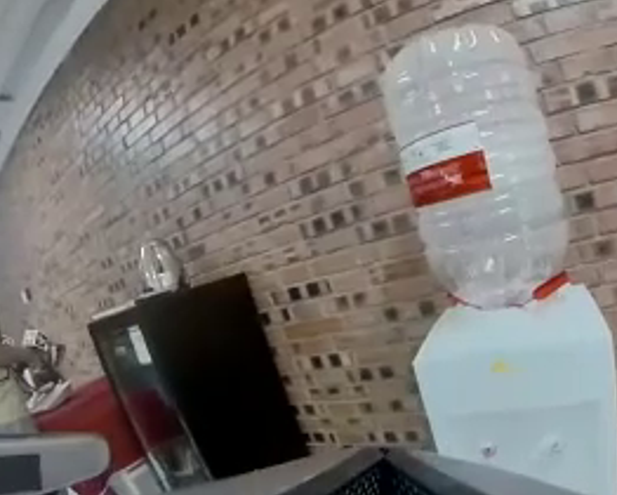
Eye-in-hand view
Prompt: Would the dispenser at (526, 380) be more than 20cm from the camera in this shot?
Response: Yes

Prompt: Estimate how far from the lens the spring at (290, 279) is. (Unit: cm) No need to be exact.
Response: This image doesn't seem to have a spring in it.

